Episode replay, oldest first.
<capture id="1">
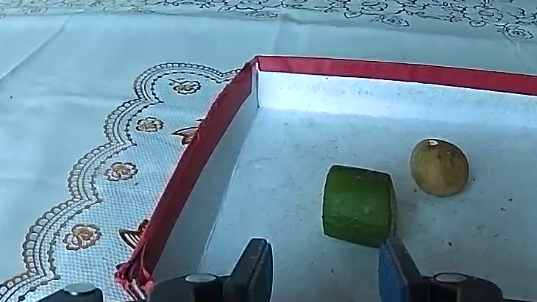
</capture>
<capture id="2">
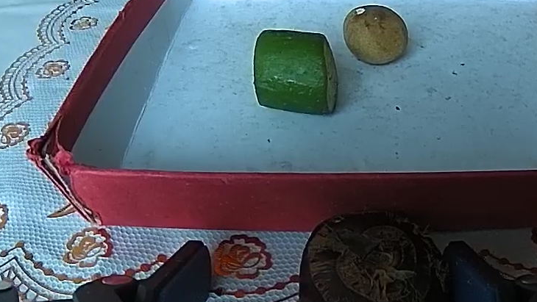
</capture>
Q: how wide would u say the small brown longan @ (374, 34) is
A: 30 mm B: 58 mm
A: A: 30 mm
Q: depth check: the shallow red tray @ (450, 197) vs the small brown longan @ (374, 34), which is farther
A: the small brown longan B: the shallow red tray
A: A: the small brown longan
